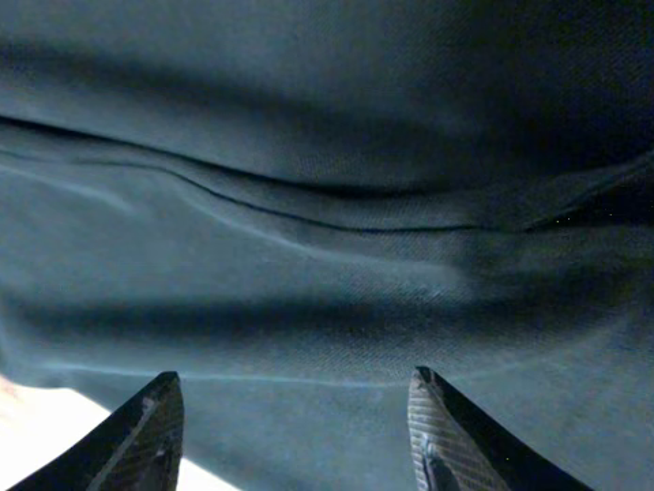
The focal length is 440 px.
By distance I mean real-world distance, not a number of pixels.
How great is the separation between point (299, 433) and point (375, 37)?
5.59 inches

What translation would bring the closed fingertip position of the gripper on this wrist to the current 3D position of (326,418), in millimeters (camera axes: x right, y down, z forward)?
(7, 30, 71)

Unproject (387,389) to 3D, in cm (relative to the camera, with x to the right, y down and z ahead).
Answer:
(2.0, 4.8, 15.1)

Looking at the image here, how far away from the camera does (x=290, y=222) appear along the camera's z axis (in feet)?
0.44

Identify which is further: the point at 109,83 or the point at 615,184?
the point at 109,83

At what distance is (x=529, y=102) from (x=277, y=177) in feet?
0.22

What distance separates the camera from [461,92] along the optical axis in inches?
4.25

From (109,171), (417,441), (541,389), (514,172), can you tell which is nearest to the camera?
(417,441)

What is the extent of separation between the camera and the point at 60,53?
14.1 centimetres

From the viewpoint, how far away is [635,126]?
3.92 inches

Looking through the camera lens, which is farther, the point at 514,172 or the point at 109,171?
the point at 109,171

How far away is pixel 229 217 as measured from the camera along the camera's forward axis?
0.468ft

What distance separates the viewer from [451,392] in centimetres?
8.3

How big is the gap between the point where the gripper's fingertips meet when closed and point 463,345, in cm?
6.0

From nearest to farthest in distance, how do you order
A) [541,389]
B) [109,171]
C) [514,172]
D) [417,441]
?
[417,441]
[514,172]
[541,389]
[109,171]

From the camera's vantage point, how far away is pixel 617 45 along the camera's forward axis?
95 millimetres

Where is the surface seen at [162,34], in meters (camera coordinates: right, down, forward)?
(-0.049, -0.062, 0.127)

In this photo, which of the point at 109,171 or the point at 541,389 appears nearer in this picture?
the point at 541,389

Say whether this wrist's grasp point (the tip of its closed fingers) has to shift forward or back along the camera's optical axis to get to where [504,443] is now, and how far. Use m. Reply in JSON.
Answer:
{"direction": "back", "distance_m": 0.027}

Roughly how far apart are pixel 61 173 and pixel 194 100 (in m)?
0.07

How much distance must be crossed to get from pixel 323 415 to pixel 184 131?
112mm

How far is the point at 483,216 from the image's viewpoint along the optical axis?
115 millimetres

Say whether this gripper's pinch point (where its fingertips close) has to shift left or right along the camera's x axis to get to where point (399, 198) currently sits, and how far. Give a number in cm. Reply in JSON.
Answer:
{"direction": "right", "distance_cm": 2.7}

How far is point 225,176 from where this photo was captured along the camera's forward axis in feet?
0.45

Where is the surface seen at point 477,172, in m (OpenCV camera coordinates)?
(0.037, -0.018, 0.114)

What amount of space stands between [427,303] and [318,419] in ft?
0.22

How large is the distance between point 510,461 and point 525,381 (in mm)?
74
